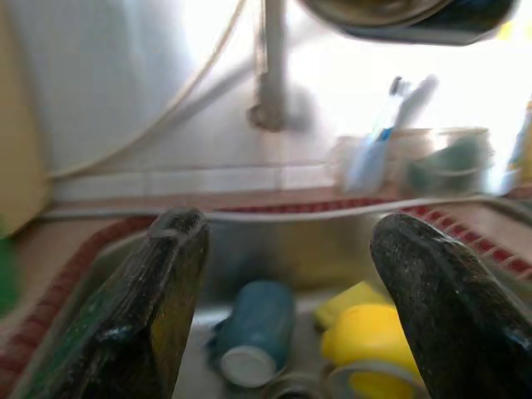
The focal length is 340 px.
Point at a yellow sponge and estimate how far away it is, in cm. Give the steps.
Pixel: (361, 294)
Edges: (316, 317), (376, 291)
Span in pixels = √((376 − 316)² + (317 − 291)²) = 65 px
Physical span ≈ 9.1 cm
Distance = focal length × physical span / span in pixels = 340 × 9.1 / 65 = 47.6 cm
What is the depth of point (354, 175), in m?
0.448
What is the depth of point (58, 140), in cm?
42.1
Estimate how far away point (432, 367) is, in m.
0.071
